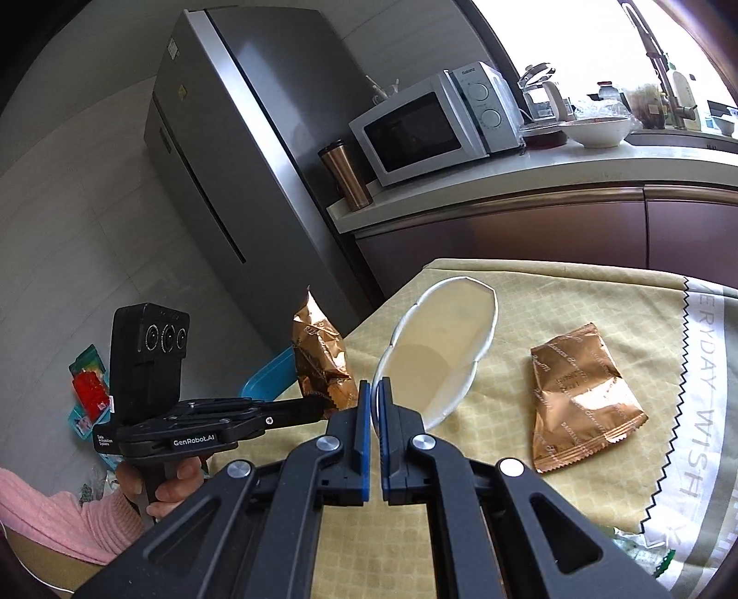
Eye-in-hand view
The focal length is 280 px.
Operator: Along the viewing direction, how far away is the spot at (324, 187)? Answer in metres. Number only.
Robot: 0.745
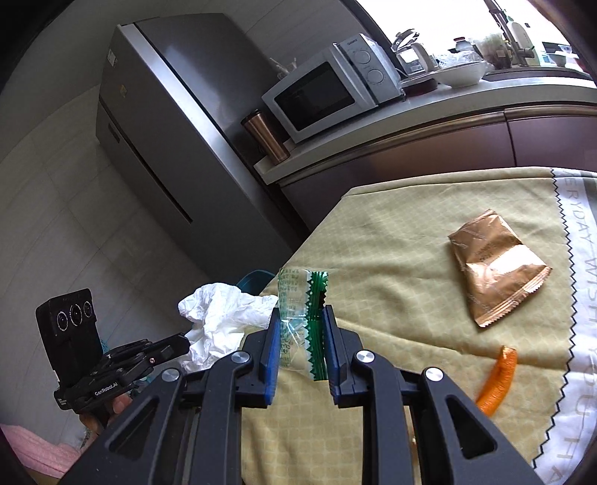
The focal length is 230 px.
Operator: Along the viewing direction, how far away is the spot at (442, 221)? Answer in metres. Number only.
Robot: 0.232
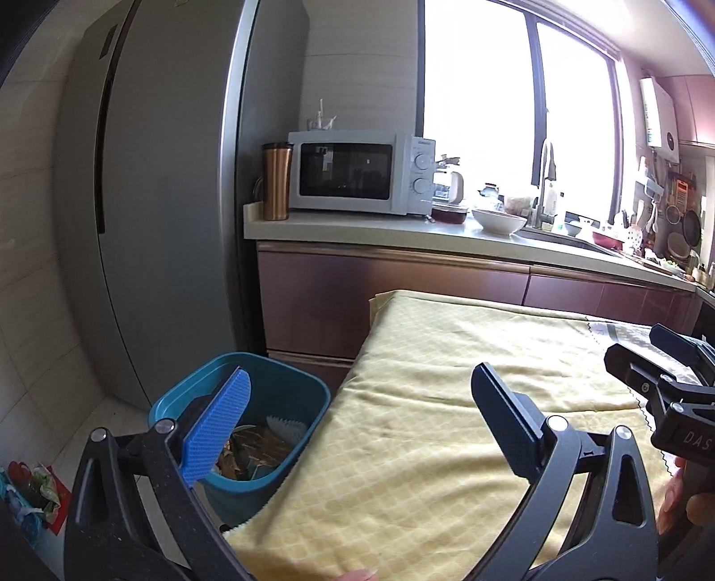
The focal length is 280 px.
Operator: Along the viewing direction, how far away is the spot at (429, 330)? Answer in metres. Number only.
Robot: 0.365
